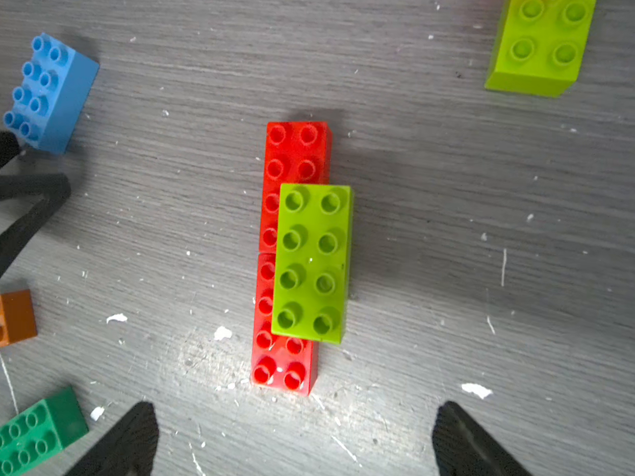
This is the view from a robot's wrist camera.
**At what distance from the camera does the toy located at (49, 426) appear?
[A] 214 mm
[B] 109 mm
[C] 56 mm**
[A]

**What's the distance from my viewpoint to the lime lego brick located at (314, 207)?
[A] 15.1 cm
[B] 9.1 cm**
[A]

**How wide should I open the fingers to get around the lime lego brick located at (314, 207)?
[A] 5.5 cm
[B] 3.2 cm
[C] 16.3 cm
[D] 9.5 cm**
[B]

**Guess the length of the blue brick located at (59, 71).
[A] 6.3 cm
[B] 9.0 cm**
[A]

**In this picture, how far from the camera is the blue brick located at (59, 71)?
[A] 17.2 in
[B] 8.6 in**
[B]

